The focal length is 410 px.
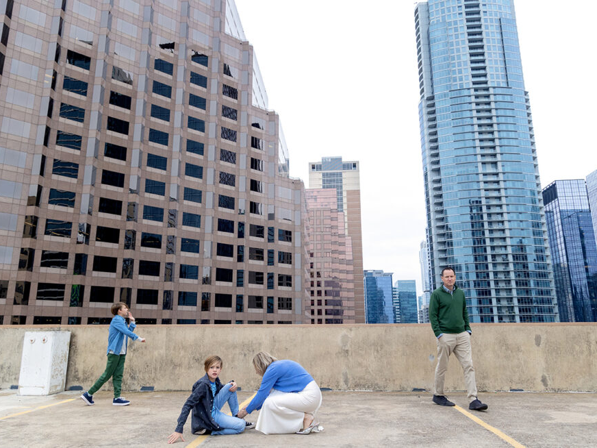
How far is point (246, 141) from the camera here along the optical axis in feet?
225

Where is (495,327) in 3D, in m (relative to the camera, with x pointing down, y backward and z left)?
(2.05, -8.07, -3.89)

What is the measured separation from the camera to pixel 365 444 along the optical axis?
4.32 meters

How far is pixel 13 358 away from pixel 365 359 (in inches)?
292

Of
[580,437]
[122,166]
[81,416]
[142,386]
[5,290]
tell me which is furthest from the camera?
[122,166]

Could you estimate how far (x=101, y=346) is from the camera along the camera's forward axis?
860 cm

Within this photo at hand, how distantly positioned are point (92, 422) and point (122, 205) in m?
52.4

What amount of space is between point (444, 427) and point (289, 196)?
67859 mm

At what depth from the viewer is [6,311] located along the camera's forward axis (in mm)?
43594

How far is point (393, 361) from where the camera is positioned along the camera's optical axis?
319 inches

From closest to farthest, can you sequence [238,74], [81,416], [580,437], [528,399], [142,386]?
1. [580,437]
2. [81,416]
3. [528,399]
4. [142,386]
5. [238,74]

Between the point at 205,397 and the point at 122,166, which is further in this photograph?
the point at 122,166

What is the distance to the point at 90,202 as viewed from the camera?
166 feet

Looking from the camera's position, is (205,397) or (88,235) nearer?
(205,397)

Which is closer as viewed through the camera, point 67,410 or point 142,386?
point 67,410

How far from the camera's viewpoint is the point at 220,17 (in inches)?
2671

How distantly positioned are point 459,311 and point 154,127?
192ft

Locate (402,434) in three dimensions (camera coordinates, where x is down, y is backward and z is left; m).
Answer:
(2.44, -4.73, -1.20)

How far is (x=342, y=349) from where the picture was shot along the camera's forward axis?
27.2ft

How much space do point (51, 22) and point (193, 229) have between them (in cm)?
3203

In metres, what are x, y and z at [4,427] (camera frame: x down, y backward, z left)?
(2.64, -5.27, 3.83)

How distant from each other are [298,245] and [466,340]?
64742 millimetres

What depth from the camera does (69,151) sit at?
50.8 m
